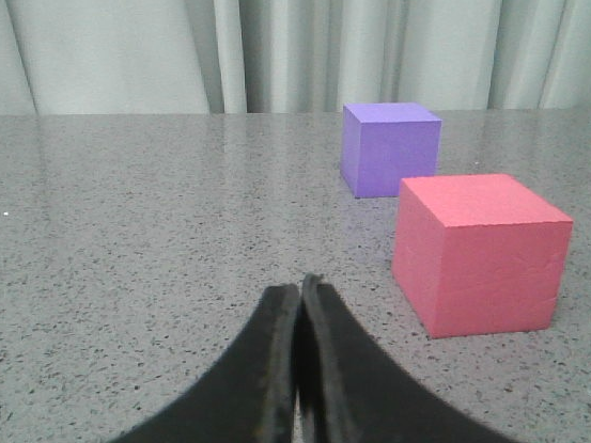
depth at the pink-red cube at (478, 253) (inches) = 9.1
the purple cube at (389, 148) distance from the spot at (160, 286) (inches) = 7.6
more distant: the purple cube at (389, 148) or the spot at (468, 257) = purple cube at (389, 148)
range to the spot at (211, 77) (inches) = 24.7
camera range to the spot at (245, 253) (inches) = 12.6
